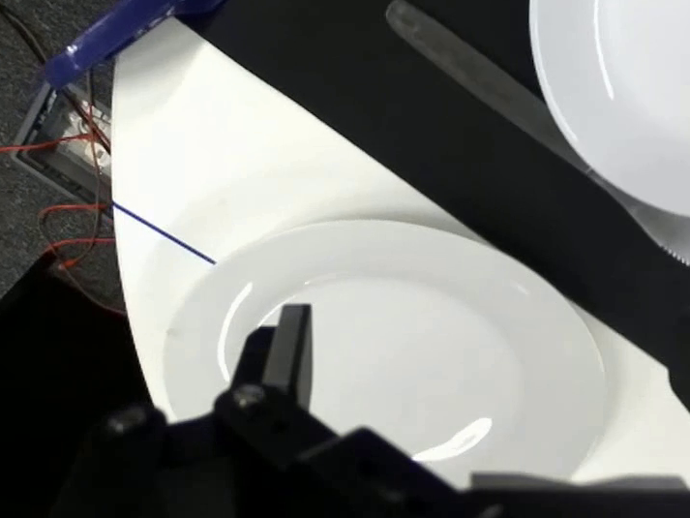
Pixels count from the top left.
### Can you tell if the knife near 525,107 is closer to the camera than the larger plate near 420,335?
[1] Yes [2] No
1

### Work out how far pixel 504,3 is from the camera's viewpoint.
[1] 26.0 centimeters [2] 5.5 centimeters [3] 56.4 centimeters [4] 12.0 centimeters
1

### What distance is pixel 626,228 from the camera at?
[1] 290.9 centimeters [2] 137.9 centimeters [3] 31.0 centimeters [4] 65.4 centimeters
3

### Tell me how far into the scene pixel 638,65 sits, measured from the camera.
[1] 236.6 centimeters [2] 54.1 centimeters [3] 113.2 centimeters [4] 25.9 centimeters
4

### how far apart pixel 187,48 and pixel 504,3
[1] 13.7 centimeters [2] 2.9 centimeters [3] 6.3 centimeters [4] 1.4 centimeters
1

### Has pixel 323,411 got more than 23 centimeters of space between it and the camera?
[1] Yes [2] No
1

